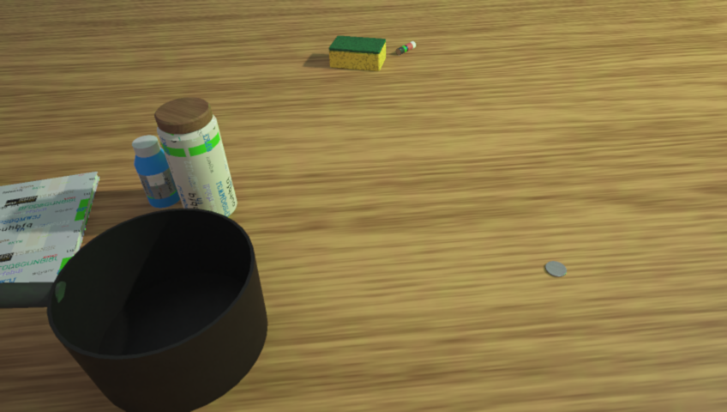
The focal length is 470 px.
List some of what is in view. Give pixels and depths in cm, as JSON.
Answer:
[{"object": "jar", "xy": [195, 154], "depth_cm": 52.8}, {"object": "coin", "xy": [555, 269], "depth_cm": 52.8}, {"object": "sponge", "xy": [357, 53], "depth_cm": 91.3}, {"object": "bottle", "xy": [154, 172], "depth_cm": 58.9}]

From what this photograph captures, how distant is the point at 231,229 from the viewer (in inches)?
18.41

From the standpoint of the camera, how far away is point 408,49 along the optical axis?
0.99 m

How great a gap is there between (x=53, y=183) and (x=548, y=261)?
0.66 metres

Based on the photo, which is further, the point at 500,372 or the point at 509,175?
the point at 509,175

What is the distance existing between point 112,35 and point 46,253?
2.441 ft

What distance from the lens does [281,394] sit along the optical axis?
424 millimetres

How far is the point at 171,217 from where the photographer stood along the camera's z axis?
479mm

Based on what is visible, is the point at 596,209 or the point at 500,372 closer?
the point at 500,372

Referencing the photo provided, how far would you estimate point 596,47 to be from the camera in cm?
99.5

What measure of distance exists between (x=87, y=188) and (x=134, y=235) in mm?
231

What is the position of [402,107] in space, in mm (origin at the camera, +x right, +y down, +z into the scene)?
(67, -169, 816)

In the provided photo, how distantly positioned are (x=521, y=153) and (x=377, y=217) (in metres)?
0.26

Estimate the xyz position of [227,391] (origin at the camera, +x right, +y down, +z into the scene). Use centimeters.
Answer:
(-12.2, 16.7, 42.7)

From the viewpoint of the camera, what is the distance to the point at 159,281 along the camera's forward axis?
0.52 metres

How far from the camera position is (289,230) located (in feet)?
1.93

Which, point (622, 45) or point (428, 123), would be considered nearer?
point (428, 123)

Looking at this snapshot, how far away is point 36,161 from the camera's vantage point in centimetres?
71.3
